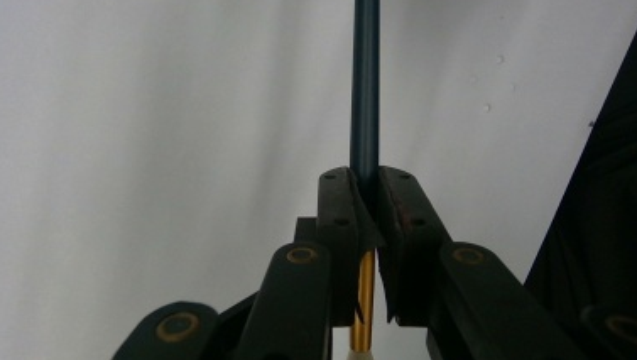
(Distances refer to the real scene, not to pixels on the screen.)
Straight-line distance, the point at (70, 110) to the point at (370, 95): 15.3cm.
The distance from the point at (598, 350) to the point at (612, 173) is 25.3cm.
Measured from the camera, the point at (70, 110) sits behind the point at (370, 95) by 7.9cm.
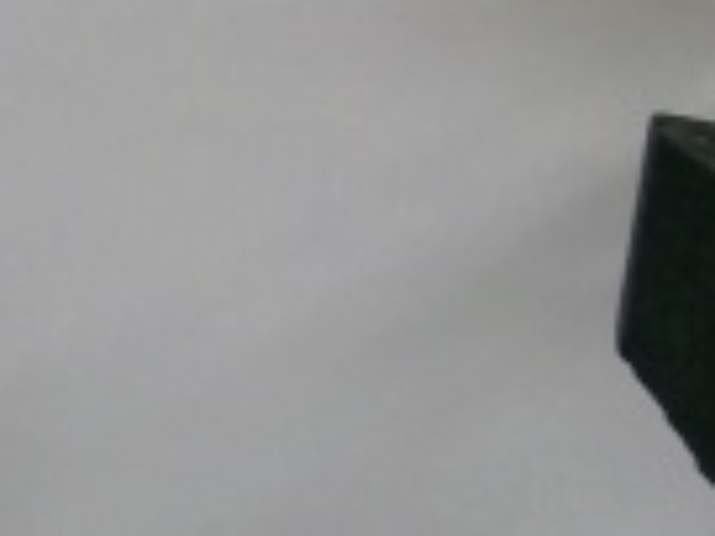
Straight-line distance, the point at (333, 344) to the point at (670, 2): 18.3cm.
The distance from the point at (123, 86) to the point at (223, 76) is 2.6cm.
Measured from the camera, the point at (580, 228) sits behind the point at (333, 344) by 4.3cm.
